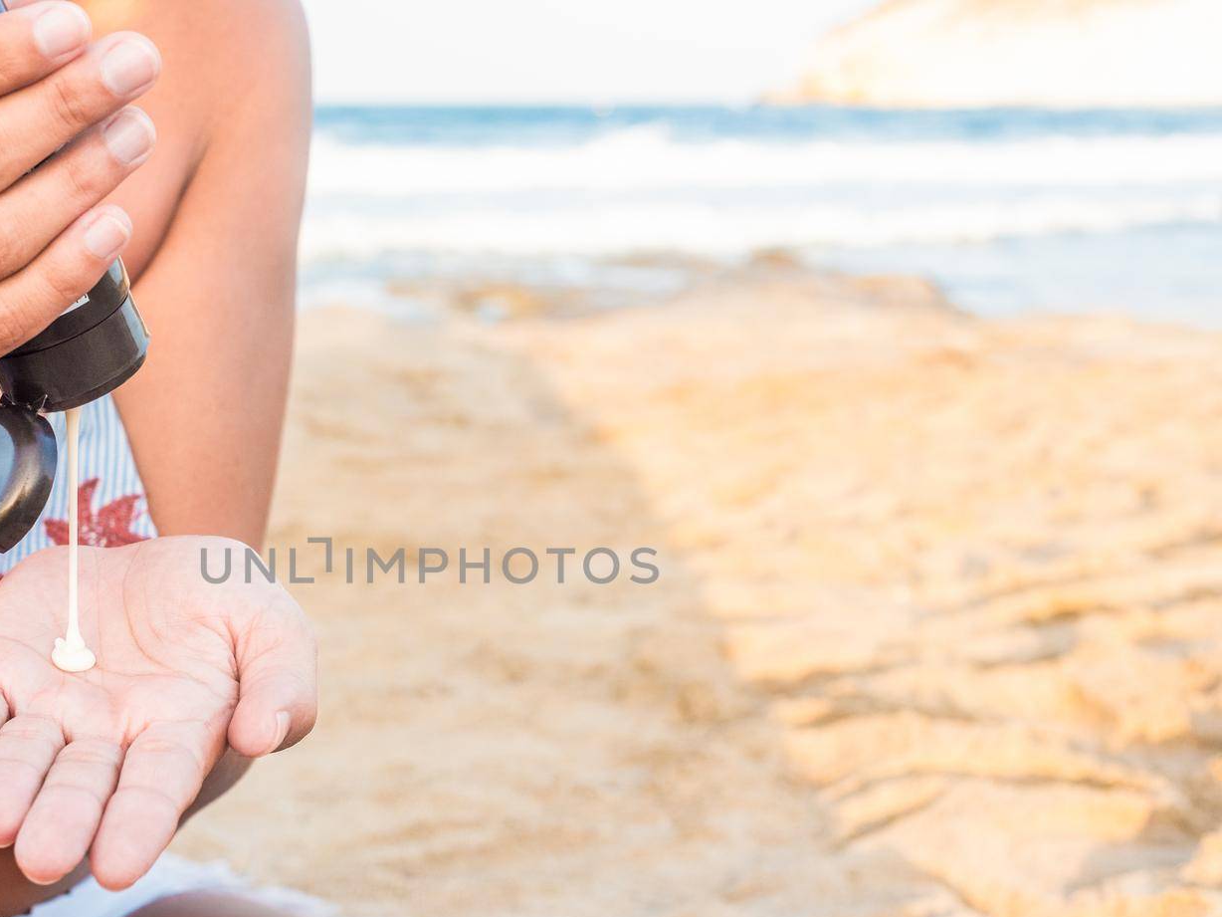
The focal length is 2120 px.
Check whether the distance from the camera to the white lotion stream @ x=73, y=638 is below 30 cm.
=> no
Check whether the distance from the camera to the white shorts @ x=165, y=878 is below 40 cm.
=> no
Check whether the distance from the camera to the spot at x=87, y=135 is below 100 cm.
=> yes
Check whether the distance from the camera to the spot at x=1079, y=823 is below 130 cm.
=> yes
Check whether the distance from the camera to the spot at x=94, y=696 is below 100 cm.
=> yes
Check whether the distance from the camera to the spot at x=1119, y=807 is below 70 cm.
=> no
